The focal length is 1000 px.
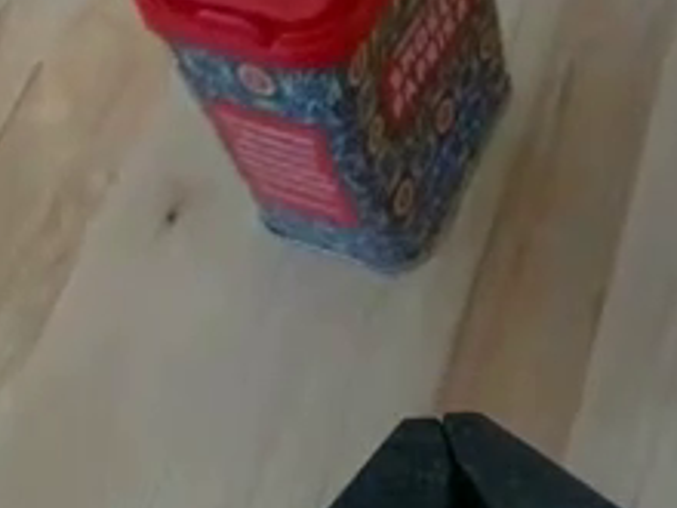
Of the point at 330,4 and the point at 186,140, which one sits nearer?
the point at 330,4

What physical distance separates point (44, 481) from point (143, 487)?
25 millimetres

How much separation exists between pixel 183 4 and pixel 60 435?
0.111 metres

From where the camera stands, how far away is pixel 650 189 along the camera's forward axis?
22.8cm

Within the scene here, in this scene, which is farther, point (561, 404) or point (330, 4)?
point (561, 404)

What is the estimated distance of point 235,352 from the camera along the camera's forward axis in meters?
0.233

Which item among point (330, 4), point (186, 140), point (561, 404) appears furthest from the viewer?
point (186, 140)

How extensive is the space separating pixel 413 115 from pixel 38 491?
120 mm

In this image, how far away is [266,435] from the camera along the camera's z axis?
22.1 cm

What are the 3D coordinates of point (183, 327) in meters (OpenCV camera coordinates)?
(-0.037, 0.018, 0.240)

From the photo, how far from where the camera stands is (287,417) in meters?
0.222

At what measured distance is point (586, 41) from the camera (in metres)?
0.254

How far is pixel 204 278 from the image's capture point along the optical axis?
0.246 meters

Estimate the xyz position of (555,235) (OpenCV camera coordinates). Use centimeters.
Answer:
(4.9, -0.4, 22.8)

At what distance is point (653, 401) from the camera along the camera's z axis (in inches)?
7.99

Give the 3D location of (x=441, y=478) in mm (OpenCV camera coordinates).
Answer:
(9, 20, 86)

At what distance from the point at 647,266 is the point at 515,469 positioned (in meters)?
0.142

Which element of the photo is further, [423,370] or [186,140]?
[186,140]

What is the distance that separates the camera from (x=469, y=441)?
9.5 centimetres

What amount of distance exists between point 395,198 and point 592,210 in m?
0.051

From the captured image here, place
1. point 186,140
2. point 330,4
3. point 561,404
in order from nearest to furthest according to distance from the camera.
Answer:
point 330,4 → point 561,404 → point 186,140

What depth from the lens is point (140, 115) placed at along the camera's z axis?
27.9 cm

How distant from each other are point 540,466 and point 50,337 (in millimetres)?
183
